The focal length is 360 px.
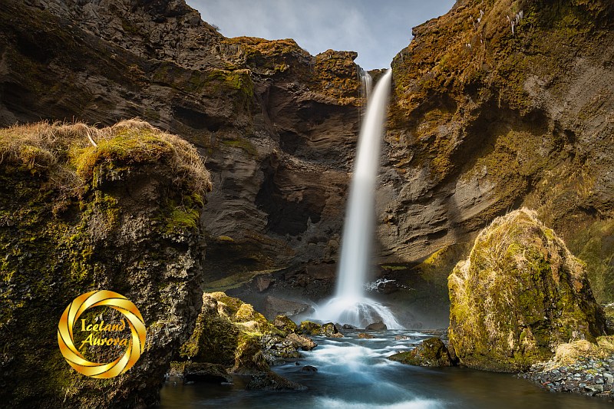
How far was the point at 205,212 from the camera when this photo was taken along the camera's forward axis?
33.9m

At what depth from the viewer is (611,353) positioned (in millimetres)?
8773

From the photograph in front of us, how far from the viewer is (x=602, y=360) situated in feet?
28.0

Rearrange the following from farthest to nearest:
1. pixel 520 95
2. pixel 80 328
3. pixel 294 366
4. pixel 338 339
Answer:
pixel 520 95 → pixel 338 339 → pixel 294 366 → pixel 80 328

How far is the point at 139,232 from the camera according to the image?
554 centimetres

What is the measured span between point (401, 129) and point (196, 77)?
21.3 meters

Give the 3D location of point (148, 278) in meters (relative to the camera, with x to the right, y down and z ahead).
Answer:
(-2.40, 1.13, 5.48)

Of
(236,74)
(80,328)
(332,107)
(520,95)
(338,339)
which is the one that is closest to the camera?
(80,328)

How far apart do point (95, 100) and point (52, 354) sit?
97.2 feet

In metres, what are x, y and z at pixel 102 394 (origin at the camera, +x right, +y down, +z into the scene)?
(-2.72, 2.53, 4.82)

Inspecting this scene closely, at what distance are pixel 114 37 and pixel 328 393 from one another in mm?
34713

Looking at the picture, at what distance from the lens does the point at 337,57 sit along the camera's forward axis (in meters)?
44.9

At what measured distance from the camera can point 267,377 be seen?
27.9ft

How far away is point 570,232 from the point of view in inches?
950

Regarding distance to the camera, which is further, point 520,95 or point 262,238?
point 262,238

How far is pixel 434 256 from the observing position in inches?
1209

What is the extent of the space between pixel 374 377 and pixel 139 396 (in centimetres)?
686

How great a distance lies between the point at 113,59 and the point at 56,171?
30182 mm

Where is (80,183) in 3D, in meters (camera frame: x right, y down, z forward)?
(-3.37, -0.32, 5.39)

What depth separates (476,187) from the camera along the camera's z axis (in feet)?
105

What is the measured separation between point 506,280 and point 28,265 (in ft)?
35.9

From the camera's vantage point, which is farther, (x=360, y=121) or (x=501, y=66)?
(x=360, y=121)

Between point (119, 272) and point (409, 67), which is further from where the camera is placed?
point (409, 67)
